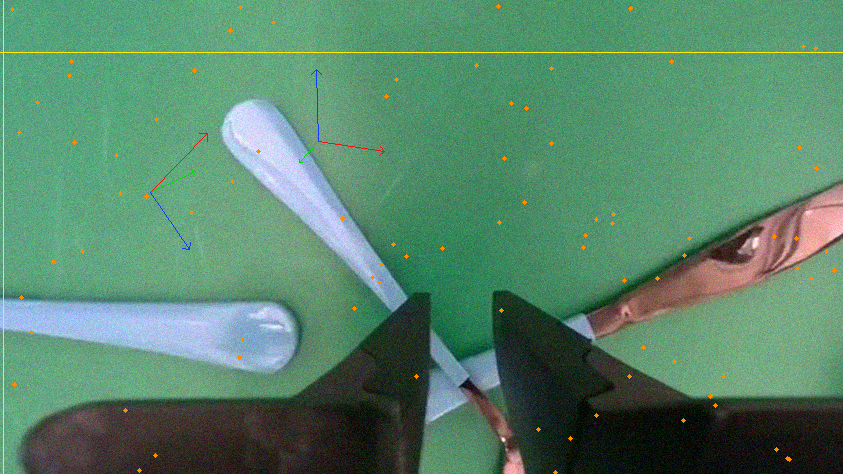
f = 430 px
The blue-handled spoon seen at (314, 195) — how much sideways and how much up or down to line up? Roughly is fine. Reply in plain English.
Before approaching the blue-handled spoon seen at (314, 195), the arm must first move 0.05 m left and 0.02 m up.
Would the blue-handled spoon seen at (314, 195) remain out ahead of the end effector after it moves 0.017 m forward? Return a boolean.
True
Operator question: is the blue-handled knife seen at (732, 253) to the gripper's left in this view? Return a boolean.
False
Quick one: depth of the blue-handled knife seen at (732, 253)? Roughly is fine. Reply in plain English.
The blue-handled knife seen at (732, 253) is at a depth of 0.14 m.
